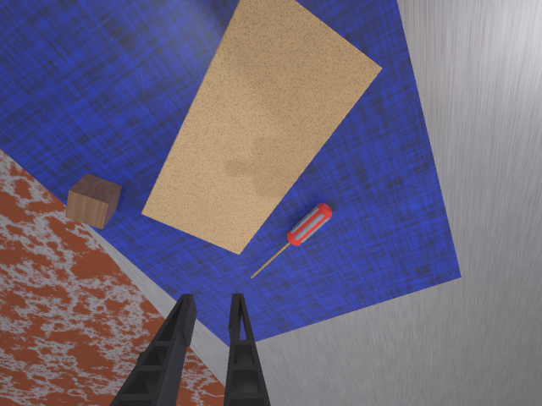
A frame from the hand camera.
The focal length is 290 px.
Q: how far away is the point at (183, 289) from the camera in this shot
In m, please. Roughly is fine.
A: Looks like 0.37 m.
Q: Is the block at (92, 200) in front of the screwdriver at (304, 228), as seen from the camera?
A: Yes
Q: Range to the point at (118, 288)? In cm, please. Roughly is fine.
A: 152 cm or so.
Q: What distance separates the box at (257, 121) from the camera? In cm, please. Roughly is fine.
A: Around 22 cm.
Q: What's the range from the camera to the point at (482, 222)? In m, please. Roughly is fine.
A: Close to 0.32 m.
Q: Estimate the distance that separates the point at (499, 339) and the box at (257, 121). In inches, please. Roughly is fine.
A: Around 20 in, point to point.
